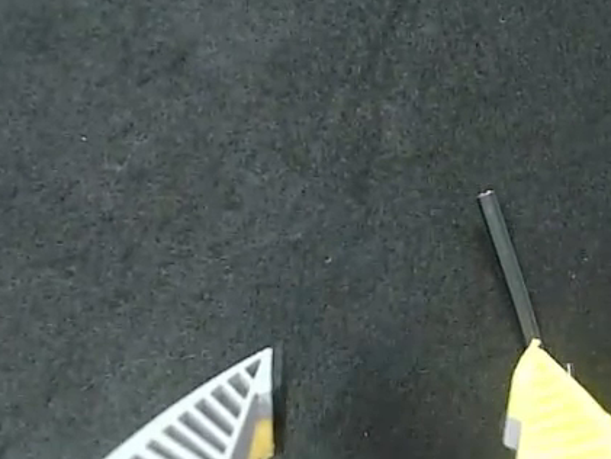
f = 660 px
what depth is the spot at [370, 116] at 20.0 centimetres
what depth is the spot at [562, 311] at 18.7 centimetres
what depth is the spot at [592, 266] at 19.2 centimetres
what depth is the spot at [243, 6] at 20.8 centimetres
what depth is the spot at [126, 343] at 17.4 centimetres
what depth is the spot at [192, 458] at 9.6 centimetres
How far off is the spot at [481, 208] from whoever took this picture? 19.4 centimetres
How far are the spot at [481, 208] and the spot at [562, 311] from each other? 3.7 centimetres
